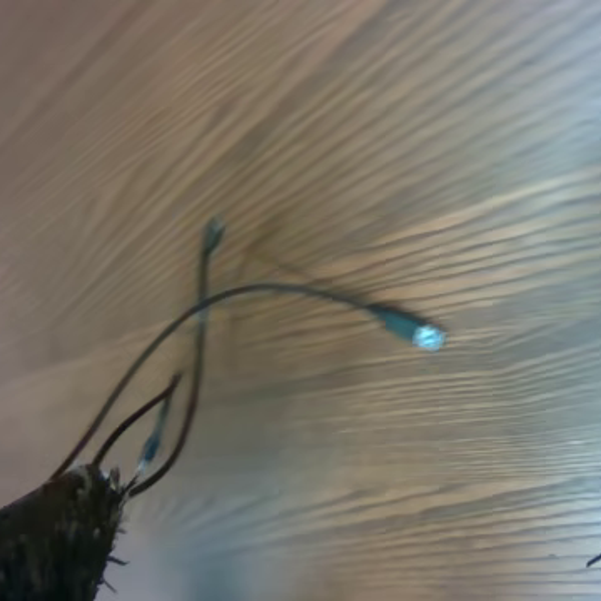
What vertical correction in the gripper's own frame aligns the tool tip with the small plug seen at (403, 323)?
81 mm down
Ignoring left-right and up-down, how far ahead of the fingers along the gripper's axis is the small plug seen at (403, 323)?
224 mm
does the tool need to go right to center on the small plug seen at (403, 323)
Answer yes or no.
Yes
